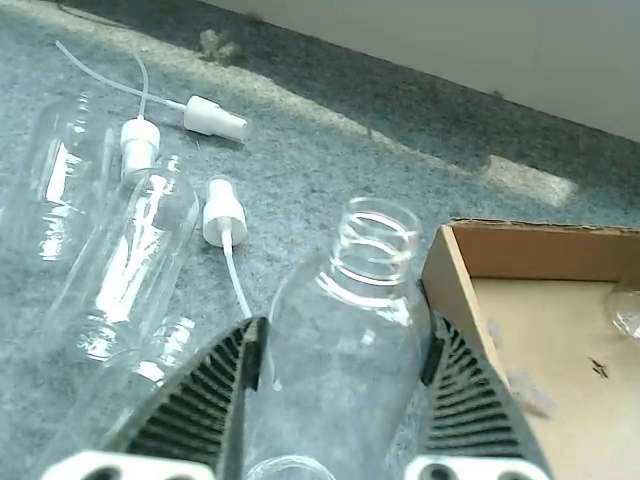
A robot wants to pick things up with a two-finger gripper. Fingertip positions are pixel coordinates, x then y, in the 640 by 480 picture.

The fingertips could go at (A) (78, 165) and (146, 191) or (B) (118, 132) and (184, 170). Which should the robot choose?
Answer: B

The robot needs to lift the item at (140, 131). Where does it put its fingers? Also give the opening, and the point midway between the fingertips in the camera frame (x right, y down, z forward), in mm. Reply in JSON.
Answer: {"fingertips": [[101, 161], [178, 161]], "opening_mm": 43, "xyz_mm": [-116, -48, 274]}

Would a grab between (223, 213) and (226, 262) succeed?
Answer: No

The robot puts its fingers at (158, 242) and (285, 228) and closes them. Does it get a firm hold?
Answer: Yes

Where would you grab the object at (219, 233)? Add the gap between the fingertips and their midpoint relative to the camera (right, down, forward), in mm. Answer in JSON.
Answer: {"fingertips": [[181, 215], [262, 244]], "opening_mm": 48, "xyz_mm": [-60, -6, 246]}

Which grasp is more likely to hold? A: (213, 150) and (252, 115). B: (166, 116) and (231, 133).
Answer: A

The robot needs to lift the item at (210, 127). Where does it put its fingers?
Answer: [[175, 112], [264, 144]]

